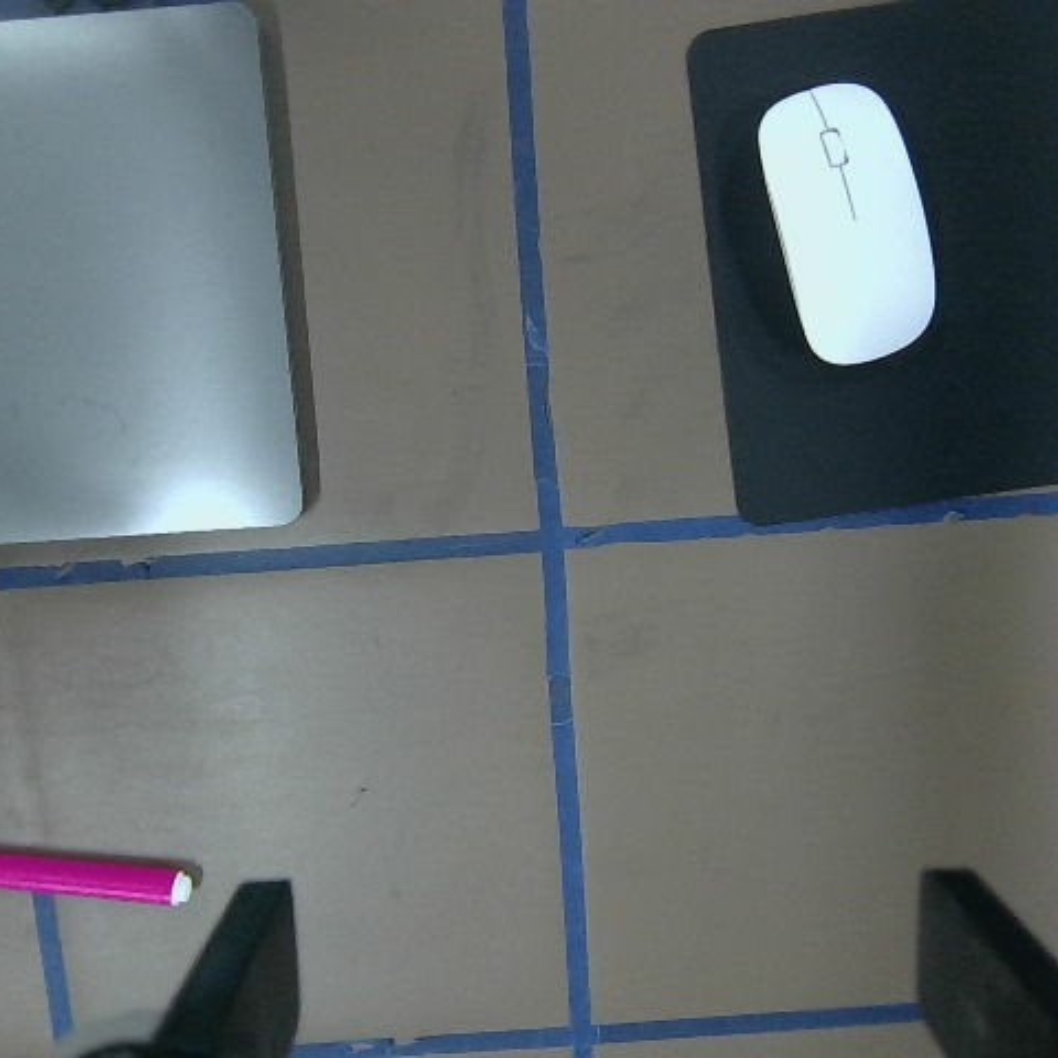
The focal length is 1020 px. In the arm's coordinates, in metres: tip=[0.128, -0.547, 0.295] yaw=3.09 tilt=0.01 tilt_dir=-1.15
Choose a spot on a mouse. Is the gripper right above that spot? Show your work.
Mouse: pixel (849, 223)
Spot straight below the gripper: (558, 605)
Offset right in the image ≈ 0.118 m
Offset up in the image ≈ 0.158 m
Image right, in the arm's axes = (cos(yaw), sin(yaw)) = (cos(3.09), sin(3.09)) = (-0.999, 0.052)
Image up, in the arm's axes = (-sin(yaw), cos(yaw)) = (-0.052, -0.999)
Move = offset right × image right + offset up × image up = 0.118 × (-0.999, 0.052) + 0.158 × (-0.052, -0.999) = (-0.126, -0.152) m
New position = tip + move = (0.128, -0.547) + (-0.126, -0.152) = (0.002, -0.699) m
Distance to move = √((-0.126)² + (-0.152)²) = 0.197 m
Lined up (within 0.02 m)? 0.197 ≥ 0.02, so no
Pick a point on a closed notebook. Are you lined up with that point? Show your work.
Closed notebook: pixel (56, 287)
Spot straight below the gripper: (558, 605)
Offset right in the image ≈ -0.211 m
Offset up in the image ≈ 0.141 m
Image right, in the arm's axes = (cos(yaw), sin(yaw)) = (cos(3.09), sin(3.09)) = (-0.999, 0.052)
Image up, in the arm's axes = (-sin(yaw), cos(yaw)) = (-0.052, -0.999)
Move = offset right × image right + offset up × image up = -0.211 × (-0.999, 0.052) + 0.141 × (-0.052, -0.999) = (0.203, -0.152) m
New position = tip + move = (0.128, -0.547) + (0.203, -0.152) = (0.331, -0.699) m
Distance to move = √(0.203² + (-0.152)²) = 0.254 m
Lined up (within 0.02 m)? 0.254 ≥ 0.02, so no
